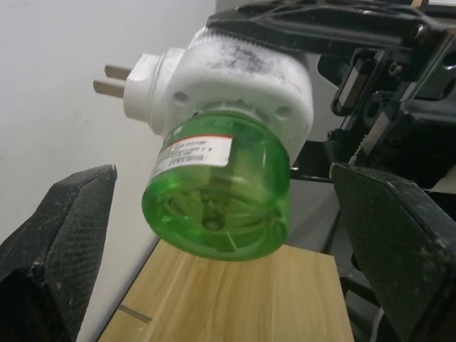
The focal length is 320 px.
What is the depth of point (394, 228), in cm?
7.1
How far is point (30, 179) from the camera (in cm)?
24.2
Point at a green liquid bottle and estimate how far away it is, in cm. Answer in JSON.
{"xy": [216, 197], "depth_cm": 8.2}
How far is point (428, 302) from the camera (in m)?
0.060
